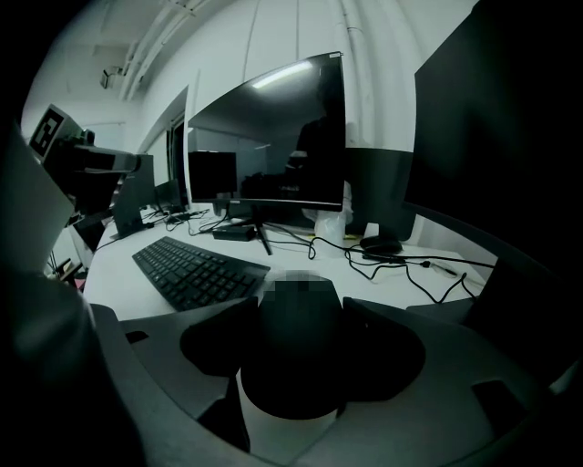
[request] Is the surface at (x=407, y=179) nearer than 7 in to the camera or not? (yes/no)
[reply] no
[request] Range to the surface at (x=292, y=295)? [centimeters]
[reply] The camera is 9.7 cm from the surface at (x=292, y=295).
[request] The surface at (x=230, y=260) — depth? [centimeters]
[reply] It's roughly 24.2 cm from the lens.
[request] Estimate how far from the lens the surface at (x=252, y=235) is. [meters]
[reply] It's roughly 0.405 m from the lens.
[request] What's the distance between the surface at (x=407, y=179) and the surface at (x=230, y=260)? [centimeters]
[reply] I'd say 43.5 cm.
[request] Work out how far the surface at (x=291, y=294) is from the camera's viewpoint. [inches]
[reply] About 3.8 in from the camera.
